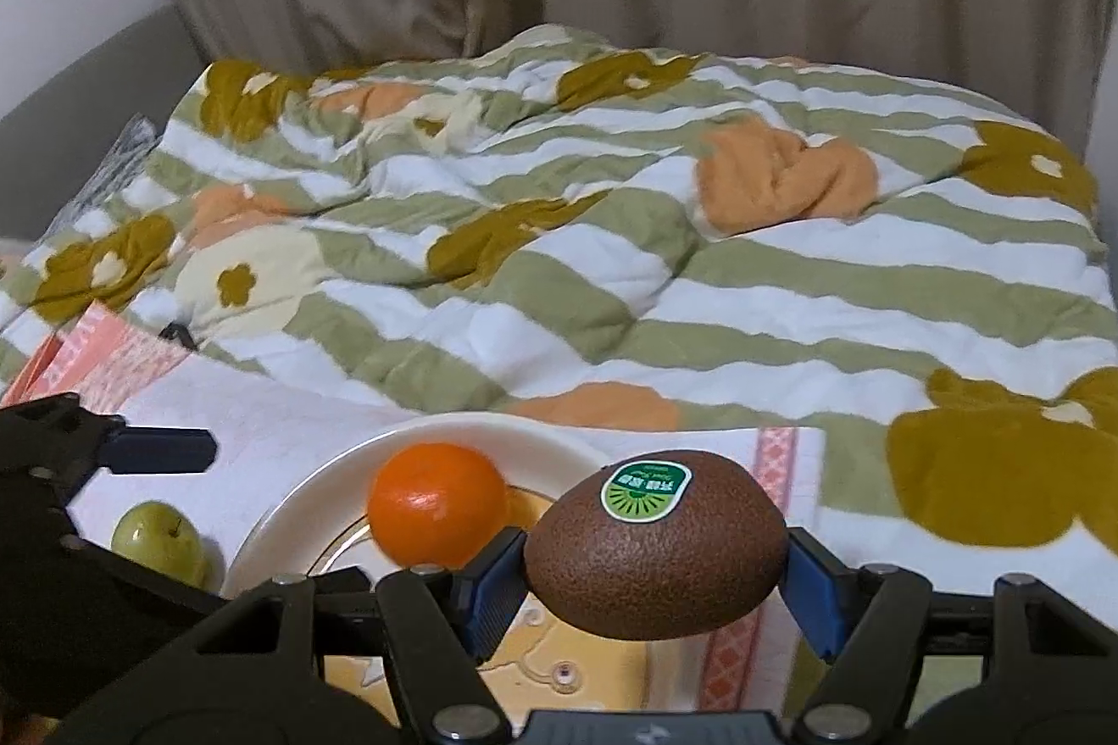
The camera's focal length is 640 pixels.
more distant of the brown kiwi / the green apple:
the green apple
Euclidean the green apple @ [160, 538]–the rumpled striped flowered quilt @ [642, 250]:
0.516 m
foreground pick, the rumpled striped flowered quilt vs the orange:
the orange
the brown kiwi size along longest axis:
0.055 m
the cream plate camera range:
0.249 m
